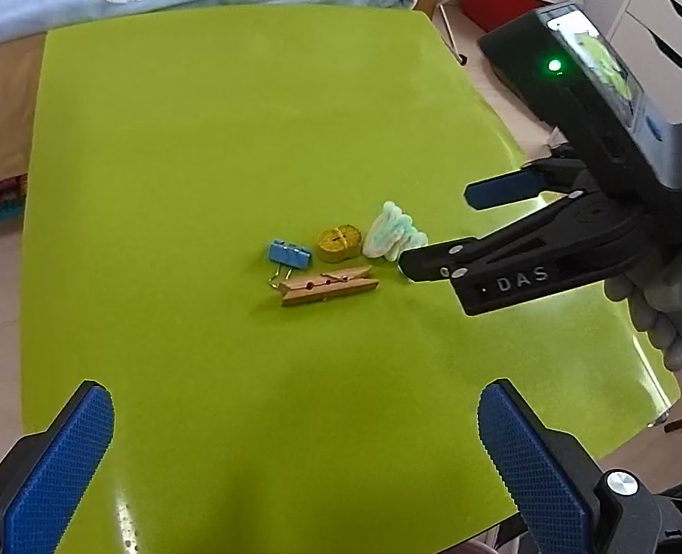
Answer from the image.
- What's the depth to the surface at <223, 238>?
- 28.9 centimeters.
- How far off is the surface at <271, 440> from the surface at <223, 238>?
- 13.4 centimeters.
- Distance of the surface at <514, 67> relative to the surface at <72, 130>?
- 33.7 centimeters.
